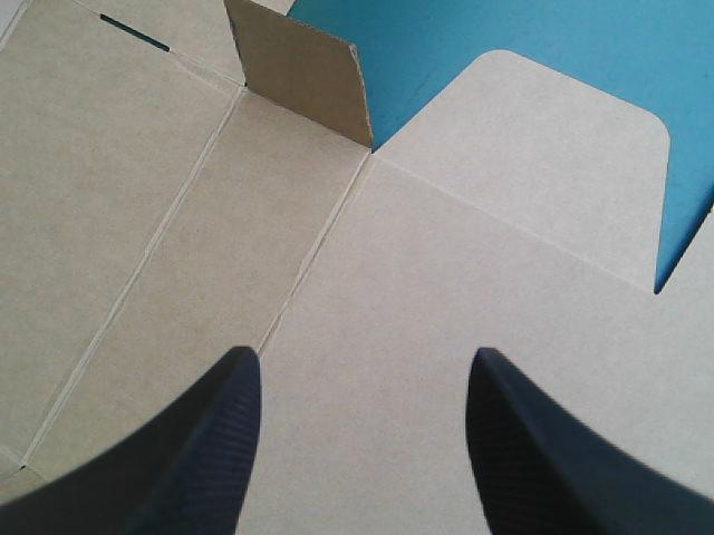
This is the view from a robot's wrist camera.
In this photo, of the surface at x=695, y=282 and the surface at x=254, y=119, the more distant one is the surface at x=254, y=119.
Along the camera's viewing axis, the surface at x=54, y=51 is 390 millimeters out.
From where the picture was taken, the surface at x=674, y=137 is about 328 millimeters away.
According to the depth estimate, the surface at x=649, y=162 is 328 millimeters from the camera.
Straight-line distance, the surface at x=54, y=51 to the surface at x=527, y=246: 347 millimeters.
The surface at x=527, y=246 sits 331 millimeters from the camera.
